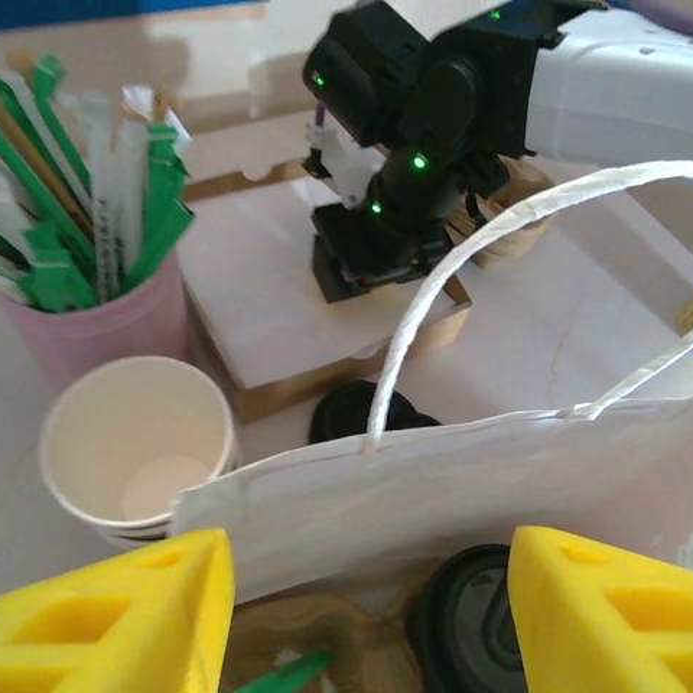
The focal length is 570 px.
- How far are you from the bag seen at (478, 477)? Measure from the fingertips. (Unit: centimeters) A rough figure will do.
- That's about 15 cm.
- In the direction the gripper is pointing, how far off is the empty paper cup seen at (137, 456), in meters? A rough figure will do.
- About 0.22 m.
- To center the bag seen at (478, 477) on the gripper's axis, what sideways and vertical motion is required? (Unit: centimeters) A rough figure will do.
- The sideways and vertical offset from the gripper's axis to the bag seen at (478, 477) is 5 cm to the right and 8 cm down.
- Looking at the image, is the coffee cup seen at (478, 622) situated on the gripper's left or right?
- I'm going with right.
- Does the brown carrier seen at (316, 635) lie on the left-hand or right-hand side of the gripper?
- Easy: left.
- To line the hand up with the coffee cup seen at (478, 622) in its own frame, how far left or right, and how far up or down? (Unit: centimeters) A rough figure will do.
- To center the coffee cup seen at (478, 622) on the tool axis, the gripper moves 5 cm to the right and 17 cm down.
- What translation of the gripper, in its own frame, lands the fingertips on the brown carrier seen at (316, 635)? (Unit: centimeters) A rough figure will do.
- The hand-frame displacement from the fingertips to the brown carrier seen at (316, 635) is 3 cm to the left, 24 cm down and 16 cm forward.
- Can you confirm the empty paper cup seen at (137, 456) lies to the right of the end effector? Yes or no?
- no
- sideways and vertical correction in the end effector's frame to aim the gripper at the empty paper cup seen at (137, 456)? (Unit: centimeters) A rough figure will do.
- It's 14 cm to the left and 15 cm down in the gripper's frame.
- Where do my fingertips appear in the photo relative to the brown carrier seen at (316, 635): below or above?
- In the photo, the fingertips are above the brown carrier seen at (316, 635).
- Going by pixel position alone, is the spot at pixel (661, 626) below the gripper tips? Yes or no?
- Yes.
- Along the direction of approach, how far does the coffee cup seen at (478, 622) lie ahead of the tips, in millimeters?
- Around 120 mm to go.
